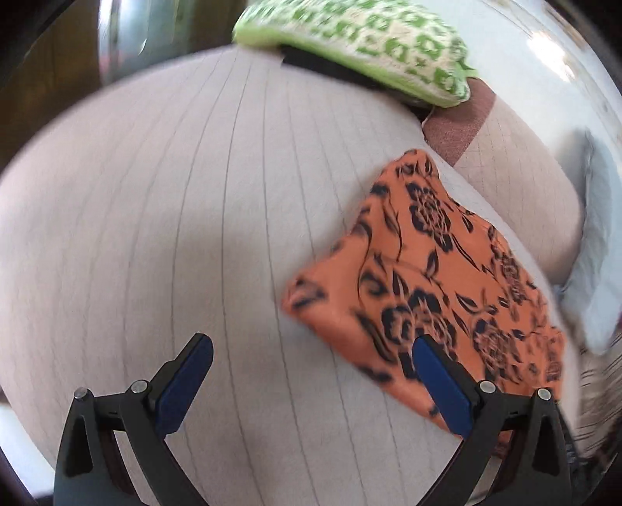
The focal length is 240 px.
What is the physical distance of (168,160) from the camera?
19.4 centimetres

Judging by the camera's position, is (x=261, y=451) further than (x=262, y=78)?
No

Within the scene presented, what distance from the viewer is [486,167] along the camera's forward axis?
15.12 inches

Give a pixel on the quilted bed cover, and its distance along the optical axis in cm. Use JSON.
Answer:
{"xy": [175, 214], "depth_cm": 17.1}

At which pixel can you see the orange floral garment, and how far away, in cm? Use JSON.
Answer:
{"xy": [428, 280], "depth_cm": 18.7}

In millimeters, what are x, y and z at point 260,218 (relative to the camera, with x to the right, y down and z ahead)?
(-41, -40, 194)

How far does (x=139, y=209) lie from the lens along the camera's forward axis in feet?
0.534

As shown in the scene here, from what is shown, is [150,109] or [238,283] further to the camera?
[150,109]

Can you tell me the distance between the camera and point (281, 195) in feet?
0.697

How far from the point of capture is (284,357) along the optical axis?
0.149 meters

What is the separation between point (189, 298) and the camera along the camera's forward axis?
0.147 m

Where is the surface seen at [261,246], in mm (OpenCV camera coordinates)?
(-38, -16, 182)

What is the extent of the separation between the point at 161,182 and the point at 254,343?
16.7 centimetres

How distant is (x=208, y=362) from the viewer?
0.333 ft

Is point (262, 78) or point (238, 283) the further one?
point (262, 78)

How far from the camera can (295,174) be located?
23.1 centimetres

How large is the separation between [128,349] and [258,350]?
0.091 metres

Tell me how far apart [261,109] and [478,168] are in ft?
1.486

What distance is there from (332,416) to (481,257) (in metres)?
0.240
